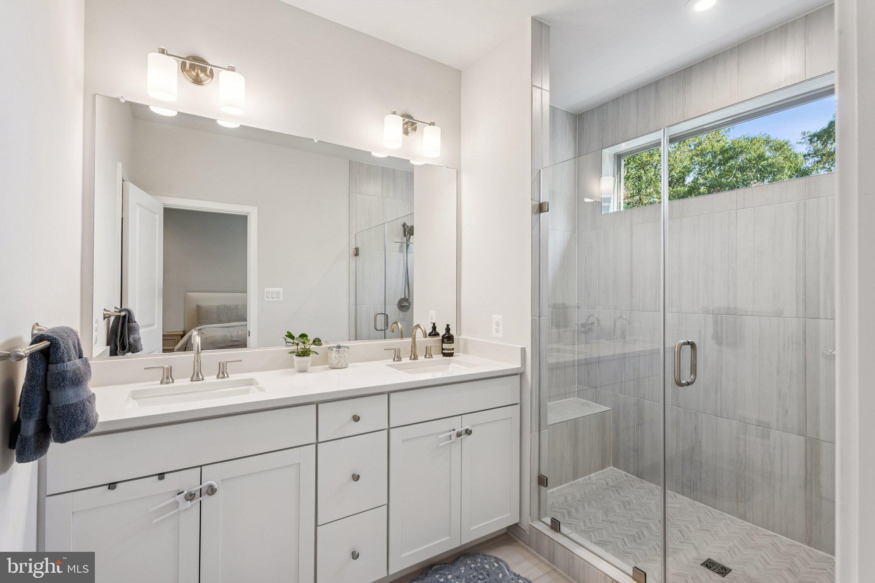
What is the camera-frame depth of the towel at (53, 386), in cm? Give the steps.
Opposite edges: (44, 331), (44, 455)
True span parallel to the image plane ≈ 30.7 cm
Span in pixels = 455 - 331 = 124 px
Focal length ≈ 390 px
Distance from the camera = focal length * true span / span in pixels = 390 * 30.7 / 124 = 96.6 cm
